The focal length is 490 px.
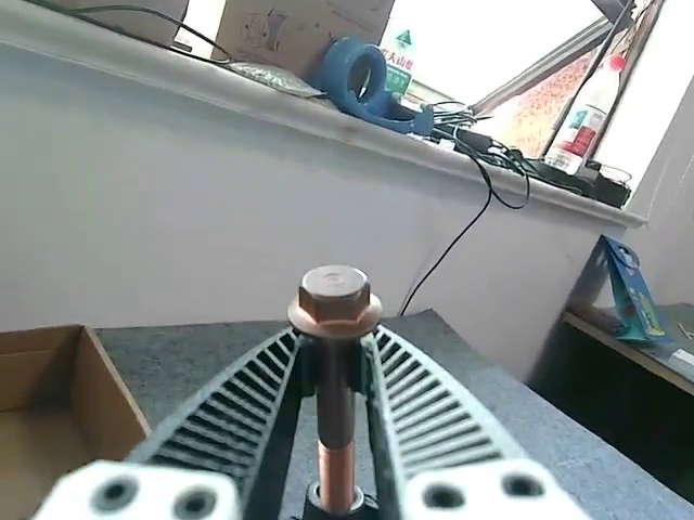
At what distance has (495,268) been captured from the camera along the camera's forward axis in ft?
2.718

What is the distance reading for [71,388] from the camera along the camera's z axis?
339mm

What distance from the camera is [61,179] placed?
0.372m

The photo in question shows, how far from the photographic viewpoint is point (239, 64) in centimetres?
43.4

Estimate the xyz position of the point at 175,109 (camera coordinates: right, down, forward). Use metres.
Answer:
(-0.141, -0.123, 0.400)

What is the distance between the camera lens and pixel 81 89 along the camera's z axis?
355mm

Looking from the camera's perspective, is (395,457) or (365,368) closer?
(395,457)

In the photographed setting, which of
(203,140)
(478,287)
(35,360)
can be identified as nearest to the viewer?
(35,360)

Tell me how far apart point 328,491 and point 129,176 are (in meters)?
0.346

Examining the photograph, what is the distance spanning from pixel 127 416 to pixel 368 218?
1.224 ft

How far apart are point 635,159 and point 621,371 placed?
18.70 inches

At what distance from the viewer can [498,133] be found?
129.1 cm

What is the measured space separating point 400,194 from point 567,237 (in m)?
0.493

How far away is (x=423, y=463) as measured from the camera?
8.0cm

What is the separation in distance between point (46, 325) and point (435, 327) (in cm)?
49.7

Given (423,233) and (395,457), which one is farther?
(423,233)

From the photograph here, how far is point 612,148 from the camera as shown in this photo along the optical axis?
1.066 metres

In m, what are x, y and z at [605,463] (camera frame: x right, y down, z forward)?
(0.282, 0.222, 0.537)

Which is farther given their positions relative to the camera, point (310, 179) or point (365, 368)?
point (310, 179)

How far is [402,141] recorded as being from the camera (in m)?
0.541

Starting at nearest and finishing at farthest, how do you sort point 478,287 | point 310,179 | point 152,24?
point 152,24, point 310,179, point 478,287

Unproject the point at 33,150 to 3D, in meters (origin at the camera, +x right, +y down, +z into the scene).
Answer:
(-0.226, -0.079, 0.352)

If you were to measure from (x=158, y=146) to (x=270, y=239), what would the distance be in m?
0.152
